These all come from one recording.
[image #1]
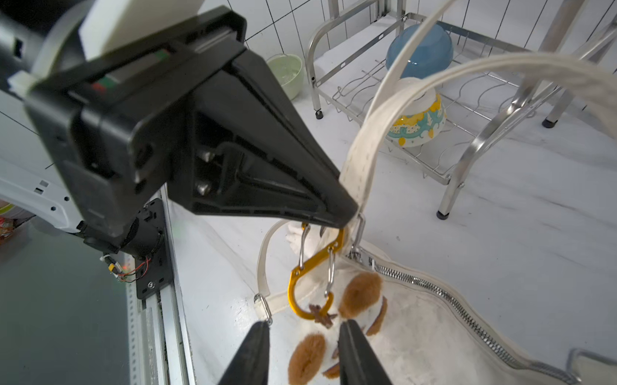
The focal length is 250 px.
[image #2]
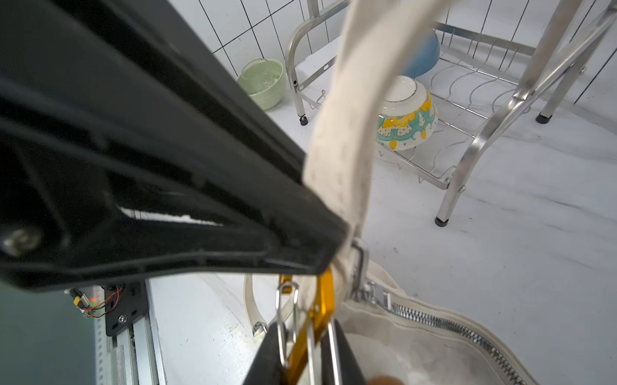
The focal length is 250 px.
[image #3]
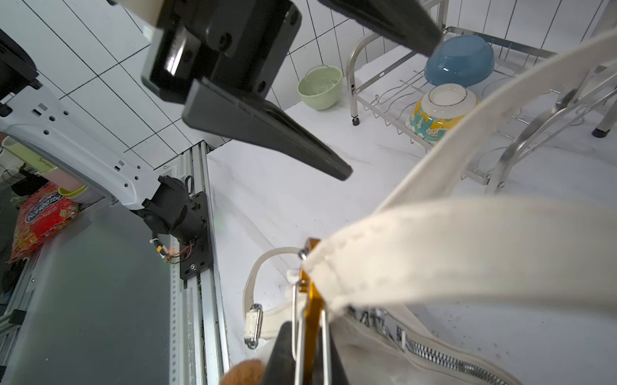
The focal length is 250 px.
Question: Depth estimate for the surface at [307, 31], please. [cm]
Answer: 64.4

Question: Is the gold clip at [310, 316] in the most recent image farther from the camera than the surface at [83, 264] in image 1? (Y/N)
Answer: N

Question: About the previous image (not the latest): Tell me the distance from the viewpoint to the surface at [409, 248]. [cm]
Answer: 34.6

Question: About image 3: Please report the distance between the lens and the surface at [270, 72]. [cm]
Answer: 12.9

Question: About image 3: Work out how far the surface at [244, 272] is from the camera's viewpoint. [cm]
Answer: 45.8

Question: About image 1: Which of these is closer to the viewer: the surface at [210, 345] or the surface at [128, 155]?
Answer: surface at [128, 155]

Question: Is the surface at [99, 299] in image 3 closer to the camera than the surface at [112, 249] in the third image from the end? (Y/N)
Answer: N

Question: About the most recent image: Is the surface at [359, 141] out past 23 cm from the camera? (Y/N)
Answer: Y

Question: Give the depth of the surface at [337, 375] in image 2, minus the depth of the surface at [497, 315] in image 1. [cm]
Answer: -24.4

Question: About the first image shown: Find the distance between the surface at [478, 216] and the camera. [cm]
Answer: 36.9

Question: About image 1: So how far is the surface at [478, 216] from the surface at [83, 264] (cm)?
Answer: 76.1

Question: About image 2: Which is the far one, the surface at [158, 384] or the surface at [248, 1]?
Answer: surface at [248, 1]

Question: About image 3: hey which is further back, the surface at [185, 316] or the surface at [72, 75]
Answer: surface at [72, 75]

